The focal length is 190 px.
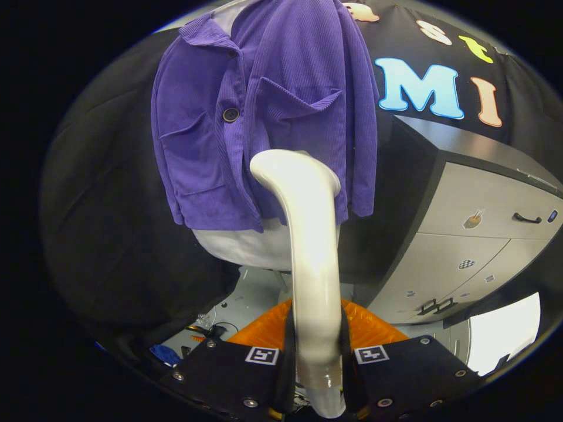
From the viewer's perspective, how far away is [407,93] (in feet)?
1.533

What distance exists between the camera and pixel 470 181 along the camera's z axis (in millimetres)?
154

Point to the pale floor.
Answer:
[240,299]

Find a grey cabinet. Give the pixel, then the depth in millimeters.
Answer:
(480, 234), 192 millimeters

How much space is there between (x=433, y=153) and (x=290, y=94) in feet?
0.615

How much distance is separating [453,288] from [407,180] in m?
0.393

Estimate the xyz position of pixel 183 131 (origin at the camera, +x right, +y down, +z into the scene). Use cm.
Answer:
(-15.0, -13.2, 23.5)

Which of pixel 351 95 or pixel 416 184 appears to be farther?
pixel 416 184

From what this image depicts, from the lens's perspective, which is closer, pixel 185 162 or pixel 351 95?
pixel 351 95

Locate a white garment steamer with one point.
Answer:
(310, 234)

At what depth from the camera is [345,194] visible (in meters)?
0.263

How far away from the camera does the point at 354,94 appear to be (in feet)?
0.628

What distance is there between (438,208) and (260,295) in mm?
1089

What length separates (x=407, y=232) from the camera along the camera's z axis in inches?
10.27

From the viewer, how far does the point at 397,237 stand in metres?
0.301

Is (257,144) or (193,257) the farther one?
(193,257)

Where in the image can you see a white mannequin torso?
(251, 246)

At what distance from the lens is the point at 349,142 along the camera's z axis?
23.1cm

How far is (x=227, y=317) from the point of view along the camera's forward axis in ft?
3.144

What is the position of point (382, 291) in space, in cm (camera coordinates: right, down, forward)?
(24.7, 23.6, 39.6)

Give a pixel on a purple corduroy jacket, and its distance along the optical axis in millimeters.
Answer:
(263, 111), 201 millimeters

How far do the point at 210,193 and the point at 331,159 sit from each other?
189 mm
